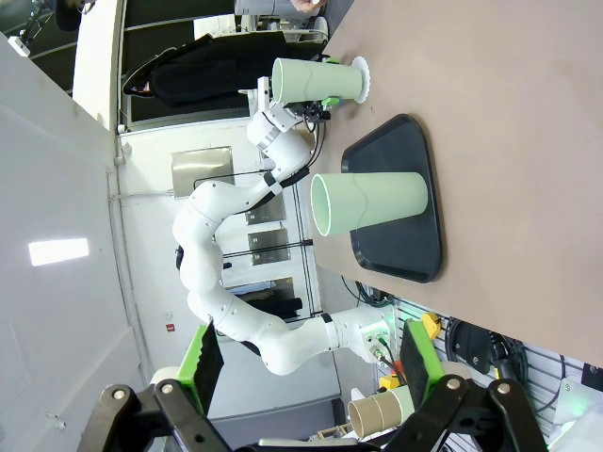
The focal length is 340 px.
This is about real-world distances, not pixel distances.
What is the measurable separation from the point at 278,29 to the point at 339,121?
2.44 meters

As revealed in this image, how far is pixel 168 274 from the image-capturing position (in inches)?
158.71

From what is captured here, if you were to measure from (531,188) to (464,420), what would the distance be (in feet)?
0.95

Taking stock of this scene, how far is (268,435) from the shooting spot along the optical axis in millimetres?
4380

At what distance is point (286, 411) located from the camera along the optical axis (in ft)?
14.66

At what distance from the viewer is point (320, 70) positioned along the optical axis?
57.4 centimetres

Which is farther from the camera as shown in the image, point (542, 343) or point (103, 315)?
point (103, 315)

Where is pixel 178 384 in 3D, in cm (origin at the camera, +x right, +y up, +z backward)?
(-4.0, -4.8, -9.8)

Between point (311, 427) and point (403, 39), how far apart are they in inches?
203.77

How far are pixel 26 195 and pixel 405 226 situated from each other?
8.423 ft

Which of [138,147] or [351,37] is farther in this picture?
[138,147]

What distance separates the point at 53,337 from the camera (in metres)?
2.02

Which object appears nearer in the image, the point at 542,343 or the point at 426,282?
the point at 542,343

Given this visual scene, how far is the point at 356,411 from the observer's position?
655 millimetres

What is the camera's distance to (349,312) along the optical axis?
100.2 cm

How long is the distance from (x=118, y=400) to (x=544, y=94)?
37.9 cm

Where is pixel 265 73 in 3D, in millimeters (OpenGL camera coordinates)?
(-271, 1118, -2210)

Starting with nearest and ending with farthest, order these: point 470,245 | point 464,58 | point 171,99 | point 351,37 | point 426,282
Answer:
1. point 464,58
2. point 470,245
3. point 426,282
4. point 351,37
5. point 171,99

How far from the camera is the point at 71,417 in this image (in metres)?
1.93

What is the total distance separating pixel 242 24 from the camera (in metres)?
2.81

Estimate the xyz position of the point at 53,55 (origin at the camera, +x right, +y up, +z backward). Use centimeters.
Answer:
(-327.2, 233.5, -316.0)

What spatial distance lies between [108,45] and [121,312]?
3.34m

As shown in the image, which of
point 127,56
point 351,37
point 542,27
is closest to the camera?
point 542,27
